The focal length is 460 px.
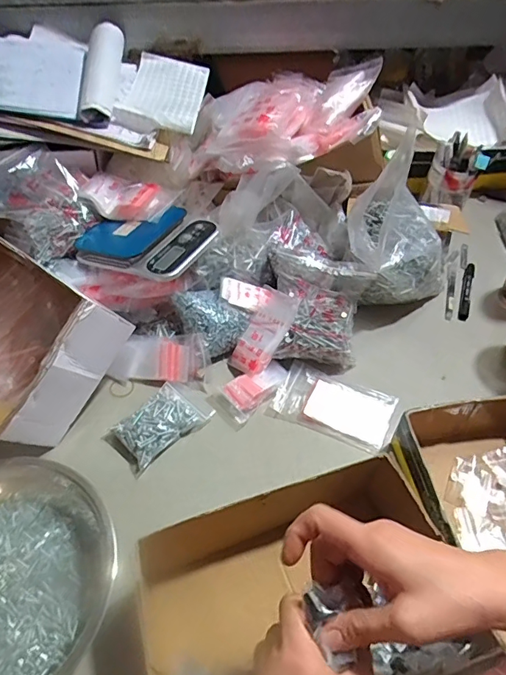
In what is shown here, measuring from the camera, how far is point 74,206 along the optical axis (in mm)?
716

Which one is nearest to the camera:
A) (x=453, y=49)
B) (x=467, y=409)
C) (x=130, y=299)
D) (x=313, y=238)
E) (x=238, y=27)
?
(x=467, y=409)

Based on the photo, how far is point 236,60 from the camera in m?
0.893

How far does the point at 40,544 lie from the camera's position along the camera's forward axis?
1.691ft

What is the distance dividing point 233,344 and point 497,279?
1.682 ft

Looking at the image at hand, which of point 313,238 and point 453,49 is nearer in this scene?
point 313,238

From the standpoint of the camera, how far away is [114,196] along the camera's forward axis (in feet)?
2.351

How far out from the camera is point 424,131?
0.885 m

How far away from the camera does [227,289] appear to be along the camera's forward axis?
0.689 meters

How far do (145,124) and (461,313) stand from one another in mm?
590

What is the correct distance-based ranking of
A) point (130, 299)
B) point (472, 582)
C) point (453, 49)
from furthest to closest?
point (453, 49), point (130, 299), point (472, 582)

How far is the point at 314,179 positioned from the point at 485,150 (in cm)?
37.3

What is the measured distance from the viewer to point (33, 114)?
0.697 metres

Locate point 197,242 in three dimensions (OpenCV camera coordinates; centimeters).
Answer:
(-8.0, -13.7, 67.3)

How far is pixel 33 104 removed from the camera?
0.701 m

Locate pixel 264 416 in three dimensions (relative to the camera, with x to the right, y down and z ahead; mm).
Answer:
(15, 108, 638)

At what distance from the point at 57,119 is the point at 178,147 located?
184 millimetres

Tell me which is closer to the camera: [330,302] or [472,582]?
[472,582]

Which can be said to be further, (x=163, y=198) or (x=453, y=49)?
(x=453, y=49)

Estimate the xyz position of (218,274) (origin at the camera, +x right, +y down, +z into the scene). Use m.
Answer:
(-0.053, -0.096, 0.713)

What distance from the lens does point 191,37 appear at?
2.784 ft

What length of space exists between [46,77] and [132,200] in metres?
0.249

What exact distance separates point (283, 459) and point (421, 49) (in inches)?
36.91
